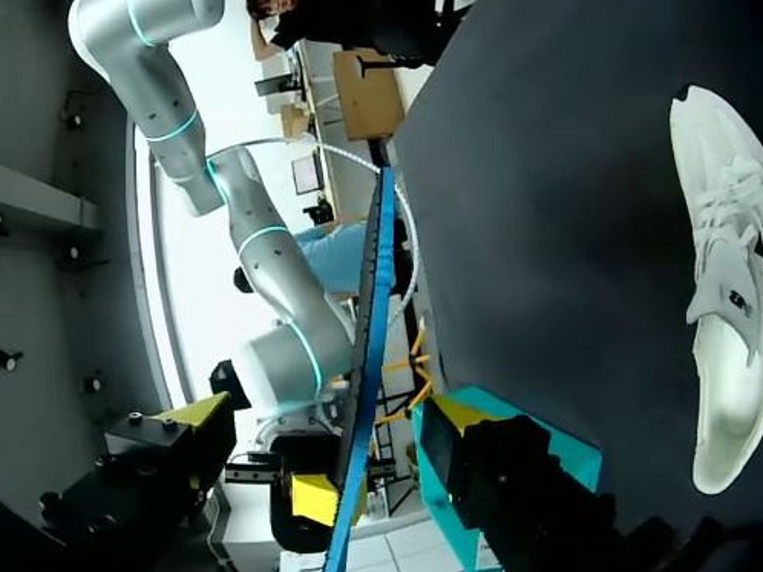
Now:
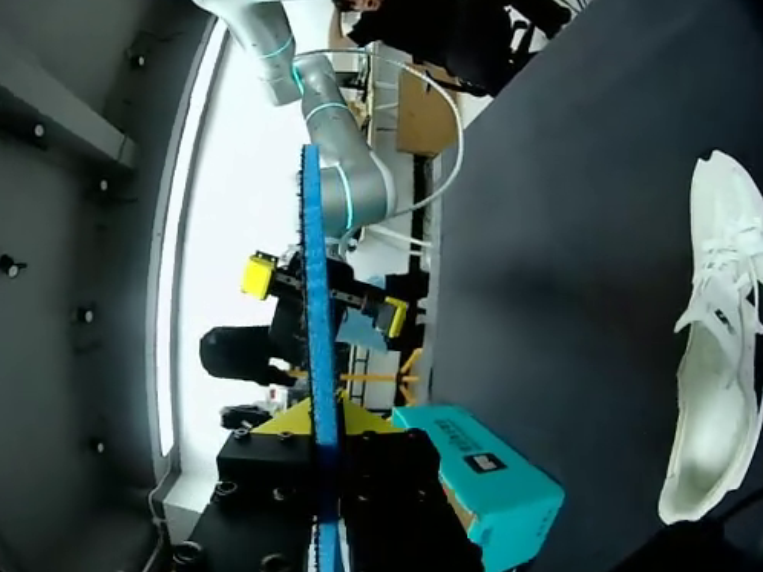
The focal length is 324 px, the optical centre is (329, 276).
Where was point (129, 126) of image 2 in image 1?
[83, 188]
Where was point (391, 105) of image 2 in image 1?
[331, 97]
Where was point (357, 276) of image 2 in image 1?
hidden
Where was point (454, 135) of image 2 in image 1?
[401, 113]
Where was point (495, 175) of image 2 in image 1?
[452, 149]
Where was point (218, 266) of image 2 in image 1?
[206, 300]
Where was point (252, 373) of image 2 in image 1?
hidden
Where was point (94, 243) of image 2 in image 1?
[81, 312]
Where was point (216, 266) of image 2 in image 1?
[205, 301]
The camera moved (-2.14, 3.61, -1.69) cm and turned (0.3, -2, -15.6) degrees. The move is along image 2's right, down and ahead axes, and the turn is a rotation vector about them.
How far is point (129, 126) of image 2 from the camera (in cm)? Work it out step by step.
In image 1: (83, 188)
Lens distortion: too large to triangulate
Depth ≈ 269.9 cm
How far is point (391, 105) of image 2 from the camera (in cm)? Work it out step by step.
In image 1: (331, 97)
Lens distortion: too large to triangulate
Depth ≈ 283.2 cm
